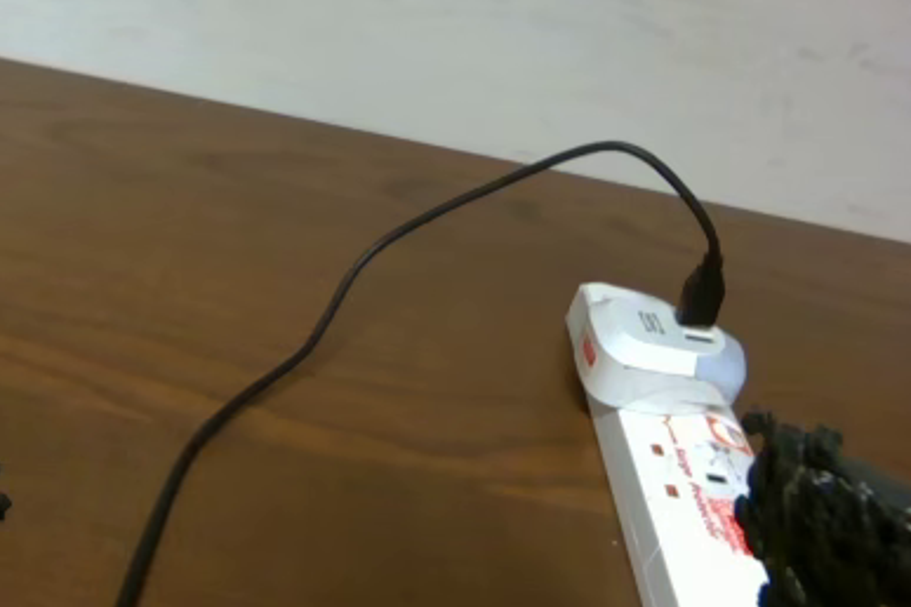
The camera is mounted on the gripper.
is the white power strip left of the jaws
No.
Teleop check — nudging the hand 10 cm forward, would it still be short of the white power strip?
Yes.
